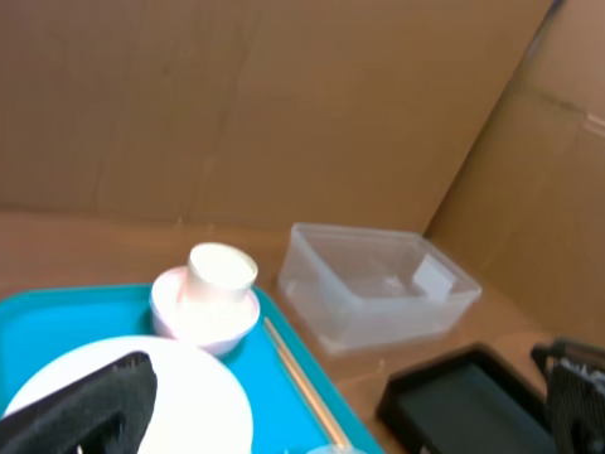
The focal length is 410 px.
The gap between the jaw tips and the teal tray at column 44, row 322 is about 17.0 inches.
To be aimed dead at the plate at column 202, row 421, I should move in my camera view down.
The plate at column 202, row 421 lies to the gripper's left.
In the pointing direction, the distance still to close between the jaws and the plate at column 202, row 421 is 7.3 inches.
